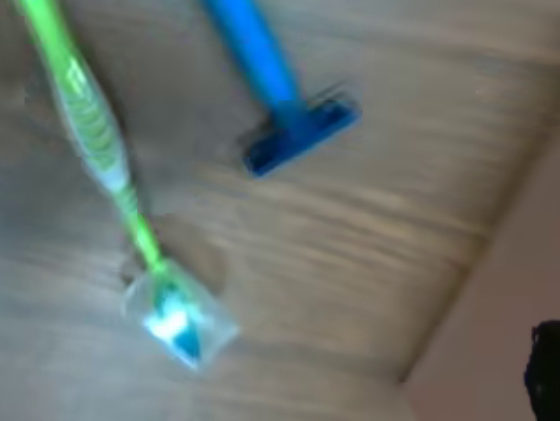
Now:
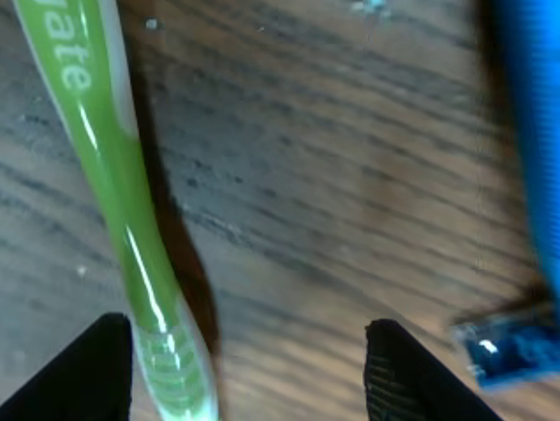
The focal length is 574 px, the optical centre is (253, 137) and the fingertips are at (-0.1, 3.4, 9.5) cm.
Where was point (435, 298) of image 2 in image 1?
[218, 132]
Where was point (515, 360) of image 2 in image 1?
[265, 158]
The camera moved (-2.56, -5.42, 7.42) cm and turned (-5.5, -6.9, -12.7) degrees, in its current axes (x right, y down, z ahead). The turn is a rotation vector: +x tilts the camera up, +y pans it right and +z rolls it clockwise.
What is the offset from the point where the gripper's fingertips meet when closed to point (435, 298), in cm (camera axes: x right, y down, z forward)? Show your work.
Same point in image 1: (218, 132)
Lens distortion: small
With the camera's turn undone = (218, 132) rotated by (5.5, 6.9, 12.7) degrees = (295, 77)
Shift in y = 77 - 298 = -221 px
Pixels from centre = 77 - 137 = -60 px
Depth = (focal length * move down - pixels from centre * move ahead) / shift = (574 * (-5.42) - (-60) * 7.42) / (-221) = (-3111.08 - (-445.2)) / (-221) = -2665.88 / (-221) = 12.1 cm
Right of the camera = (x - centre x) * depth / focal length = (435 - 253) * 12.1 / 574 = 3.8 cm
Down from the camera = (y - centre y) * depth / focal length = (298 - 137) * 12.1 / 574 = 3.4 cm
Offset = (right, down, depth) - fingertips = (3.8, 3.4, 12.1) - (-0.1, 3.4, 9.5) = (3.9, 0.0, 2.6) cm
Between the fingers? no
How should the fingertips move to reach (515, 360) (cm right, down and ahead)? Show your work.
Same point in image 1: (265, 158)
Lens distortion: small
With the camera's turn undone = (265, 158) rotated by (5.5, 6.9, 12.7) degrees = (335, 113)
Shift in y = 113 - 360 = -247 px
Pixels from centre = 113 - 137 = -24 px
Depth = (focal length * move down - pixels from centre * move ahead) / shift = (574 * (-5.42) - (-24) * 7.42) / (-247) = (-3111.08 - (-178.08)) / (-247) = -2933 / (-247) = 11.9 cm
Right of the camera = (x - centre x) * depth / focal length = (515 - 253) * 11.9 / 574 = 5.4 cm
Down from the camera = (y - centre y) * depth / focal length = (360 - 137) * 11.9 / 574 = 4.6 cm
Offset = (right, down, depth) - fingertips = (5.4, 4.6, 11.9) - (-0.1, 3.4, 9.5) = (5.5, 1.2, 2.4) cm
Between the fingers? no
